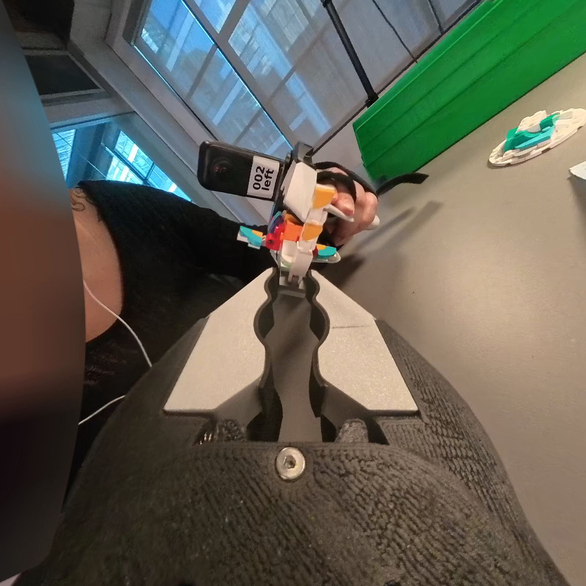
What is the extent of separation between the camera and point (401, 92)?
0.311 metres

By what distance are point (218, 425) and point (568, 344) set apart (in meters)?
0.148

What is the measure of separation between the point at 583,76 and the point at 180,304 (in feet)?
1.659

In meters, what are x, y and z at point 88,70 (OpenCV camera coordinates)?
(-2.032, -2.202, 2.438)

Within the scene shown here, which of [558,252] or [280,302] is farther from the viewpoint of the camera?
[280,302]

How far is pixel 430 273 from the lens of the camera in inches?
7.76

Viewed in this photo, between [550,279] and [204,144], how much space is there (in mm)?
274

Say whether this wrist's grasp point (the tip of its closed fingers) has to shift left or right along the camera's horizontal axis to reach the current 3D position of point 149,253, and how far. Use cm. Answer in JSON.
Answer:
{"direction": "left", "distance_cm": 19.2}

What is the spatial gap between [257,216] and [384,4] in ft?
7.472

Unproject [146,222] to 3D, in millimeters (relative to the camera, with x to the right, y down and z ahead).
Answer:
(-204, -97, 341)

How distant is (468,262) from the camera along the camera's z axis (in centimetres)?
17.8

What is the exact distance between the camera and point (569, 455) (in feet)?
0.284

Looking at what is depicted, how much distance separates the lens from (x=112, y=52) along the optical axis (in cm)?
256.8

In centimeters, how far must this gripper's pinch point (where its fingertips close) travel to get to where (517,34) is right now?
38.1

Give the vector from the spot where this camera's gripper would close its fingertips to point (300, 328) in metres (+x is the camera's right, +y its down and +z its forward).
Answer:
(0.009, 0.054, 0.123)

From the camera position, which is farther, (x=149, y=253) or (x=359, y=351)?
(x=149, y=253)

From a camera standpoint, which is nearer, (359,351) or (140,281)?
(359,351)

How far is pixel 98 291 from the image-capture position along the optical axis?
27.6 centimetres

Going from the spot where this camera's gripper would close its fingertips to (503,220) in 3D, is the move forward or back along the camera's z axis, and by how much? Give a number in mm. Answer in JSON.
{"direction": "forward", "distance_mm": 31}

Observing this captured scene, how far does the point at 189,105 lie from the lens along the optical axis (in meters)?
2.871

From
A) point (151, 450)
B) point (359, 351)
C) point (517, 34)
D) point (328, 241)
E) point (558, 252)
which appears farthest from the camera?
point (517, 34)

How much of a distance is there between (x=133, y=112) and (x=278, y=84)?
5.341 ft

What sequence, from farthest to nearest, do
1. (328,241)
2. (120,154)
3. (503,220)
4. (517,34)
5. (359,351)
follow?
(120,154)
(517,34)
(328,241)
(503,220)
(359,351)

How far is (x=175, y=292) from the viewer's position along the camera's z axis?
0.333m

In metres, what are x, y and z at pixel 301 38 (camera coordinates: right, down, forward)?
(0.080, -2.325, 2.250)

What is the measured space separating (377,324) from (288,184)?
12.6 centimetres

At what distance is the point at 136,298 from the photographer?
301 mm
